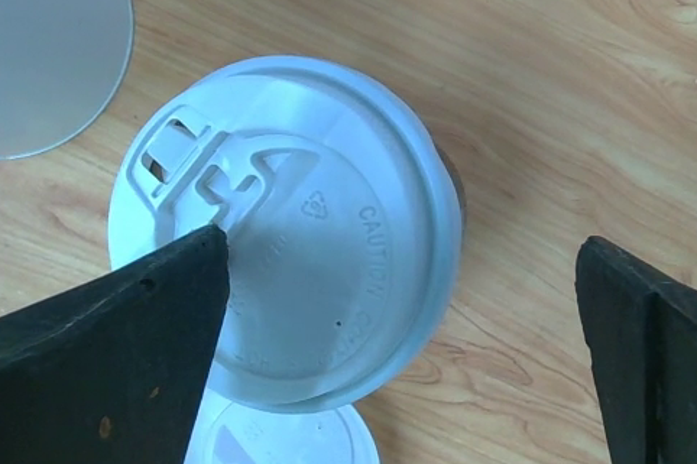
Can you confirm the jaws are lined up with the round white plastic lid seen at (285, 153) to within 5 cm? yes
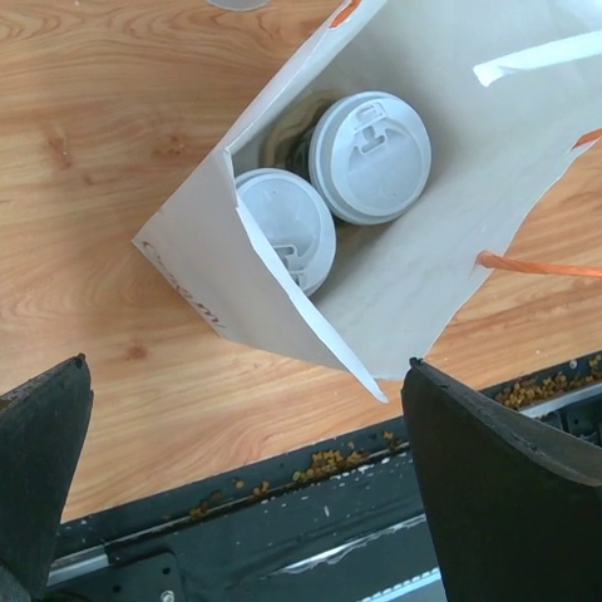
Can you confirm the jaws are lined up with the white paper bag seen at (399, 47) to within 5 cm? no
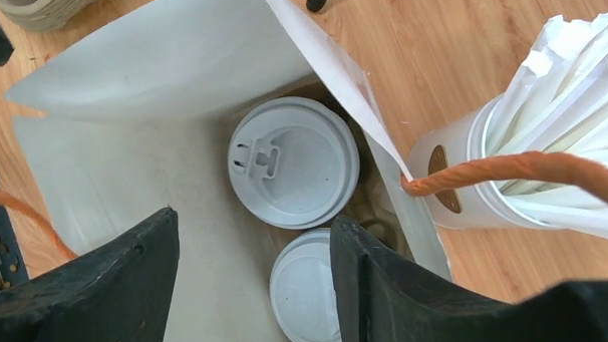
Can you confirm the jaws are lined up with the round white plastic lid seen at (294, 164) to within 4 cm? no
